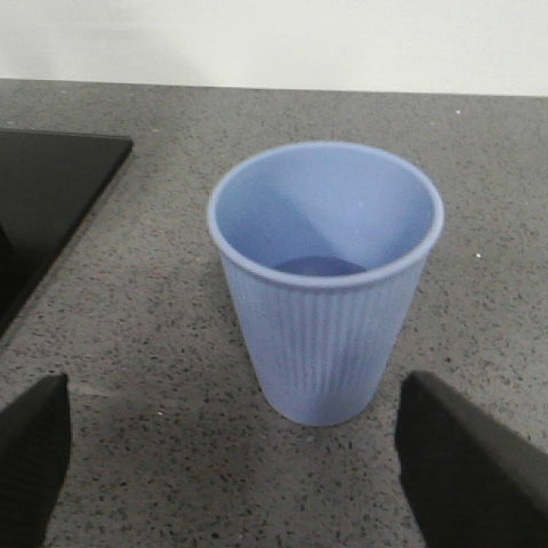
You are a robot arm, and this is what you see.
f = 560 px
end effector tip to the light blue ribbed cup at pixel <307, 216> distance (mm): 145
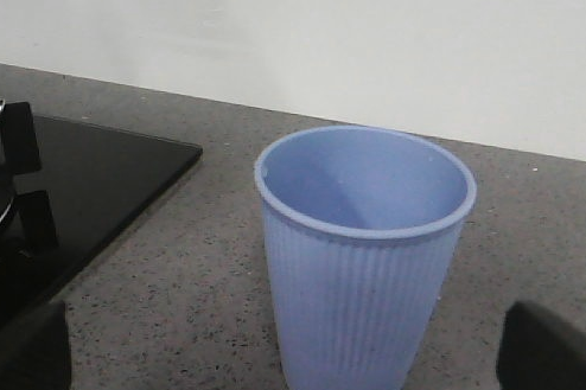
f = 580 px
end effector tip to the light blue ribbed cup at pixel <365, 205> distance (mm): 137
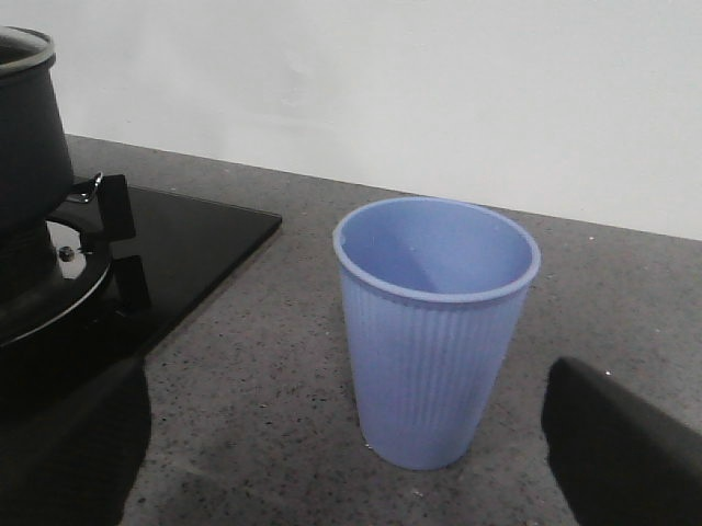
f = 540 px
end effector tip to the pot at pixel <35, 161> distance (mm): 271
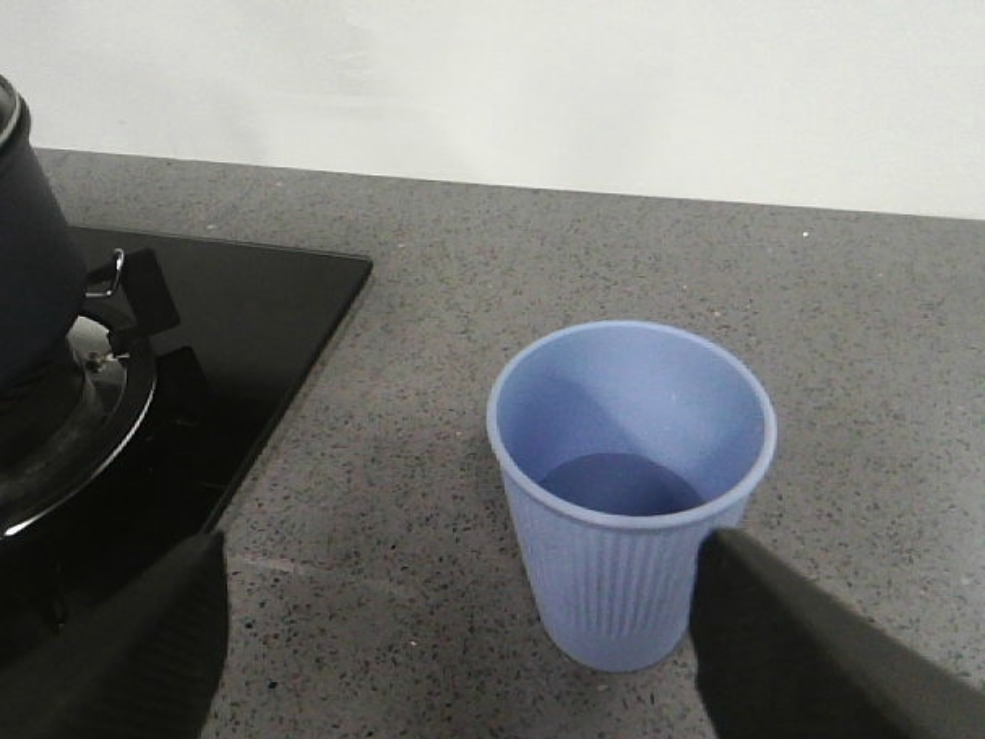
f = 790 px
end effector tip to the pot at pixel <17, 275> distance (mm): 277
